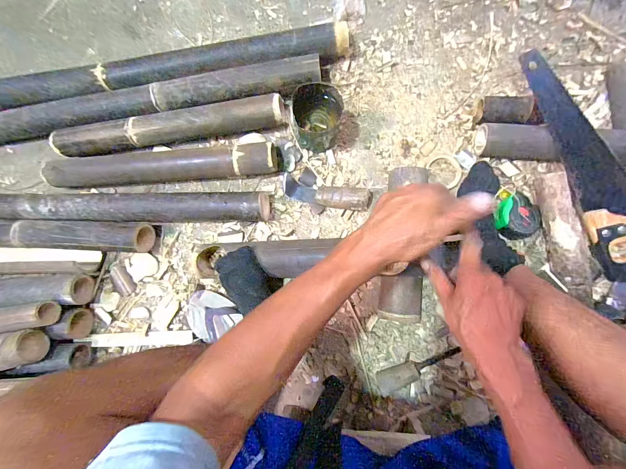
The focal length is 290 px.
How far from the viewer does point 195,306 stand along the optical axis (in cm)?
64.1

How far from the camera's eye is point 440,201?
0.312 m

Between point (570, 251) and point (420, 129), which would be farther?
point (420, 129)

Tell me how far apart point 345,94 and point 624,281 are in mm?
662

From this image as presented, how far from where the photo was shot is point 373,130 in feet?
2.129

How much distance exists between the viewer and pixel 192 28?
2.318ft

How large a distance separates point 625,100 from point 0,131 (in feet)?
4.431

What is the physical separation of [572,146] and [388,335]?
0.496 meters

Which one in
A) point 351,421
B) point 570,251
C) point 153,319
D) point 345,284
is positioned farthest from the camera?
point 153,319

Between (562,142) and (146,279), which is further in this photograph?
(146,279)

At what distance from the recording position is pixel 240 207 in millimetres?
600

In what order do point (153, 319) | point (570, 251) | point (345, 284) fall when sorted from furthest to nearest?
point (153, 319)
point (570, 251)
point (345, 284)

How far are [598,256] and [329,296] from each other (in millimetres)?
576

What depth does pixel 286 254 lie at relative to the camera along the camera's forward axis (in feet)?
1.807

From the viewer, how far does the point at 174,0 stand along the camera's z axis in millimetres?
715

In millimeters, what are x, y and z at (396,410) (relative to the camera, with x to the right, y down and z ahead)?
(166, 353, 582)

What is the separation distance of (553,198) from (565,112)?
6.36 inches

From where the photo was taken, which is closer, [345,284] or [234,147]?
[345,284]

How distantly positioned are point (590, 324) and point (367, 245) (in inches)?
12.33

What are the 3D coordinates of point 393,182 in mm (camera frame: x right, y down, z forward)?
(162, -104, 586)

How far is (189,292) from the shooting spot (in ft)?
2.146

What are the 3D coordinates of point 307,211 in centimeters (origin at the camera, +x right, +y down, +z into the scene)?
(-1.1, -5.3, 65.2)

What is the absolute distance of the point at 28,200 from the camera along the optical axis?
661 mm
